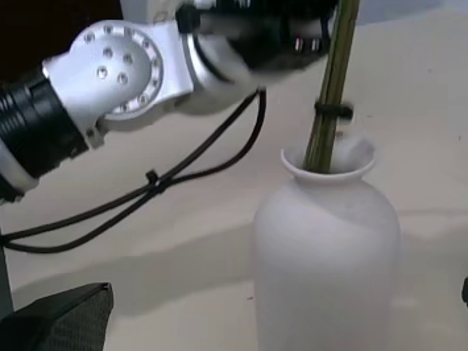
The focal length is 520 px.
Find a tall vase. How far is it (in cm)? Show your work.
Location: (327, 235)
Opposite edges: (255, 267), (397, 267)
Size in the image = 397 - 255 = 142 px
Actual size ~ 6.9 cm
Distance from the camera = focal length * actual size / size in the image = 520 * 6.9 / 142 = 25.3 cm
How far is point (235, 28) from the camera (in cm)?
25.1
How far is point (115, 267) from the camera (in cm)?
38.4
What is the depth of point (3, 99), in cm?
27.5
